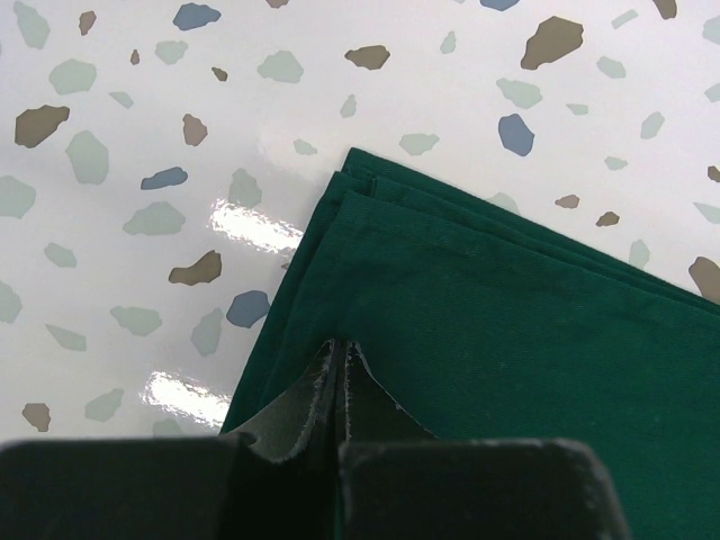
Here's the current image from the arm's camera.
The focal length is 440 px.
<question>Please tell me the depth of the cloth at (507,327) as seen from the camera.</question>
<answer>16cm.</answer>
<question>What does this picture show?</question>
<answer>A folded dark green cloth lies on a shiny white surface with a speckled, terrazzo-like pattern, with dark gripper fingers at the bottom edge.</answer>
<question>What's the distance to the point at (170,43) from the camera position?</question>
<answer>15cm.</answer>
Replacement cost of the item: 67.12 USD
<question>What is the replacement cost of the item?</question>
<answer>67.12 USD</answer>
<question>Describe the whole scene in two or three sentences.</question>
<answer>The camera looks down at a glossy white surface patterned with pale green, brown and blue-grey chips. A dark green folded cloth covers the lower right, with one corner pointing toward the top. Black gripper fingers reach in from the bottom edge, and bright light reflects off the surface on the left.</answer>
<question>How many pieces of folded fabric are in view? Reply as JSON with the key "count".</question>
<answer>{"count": 1}</answer>
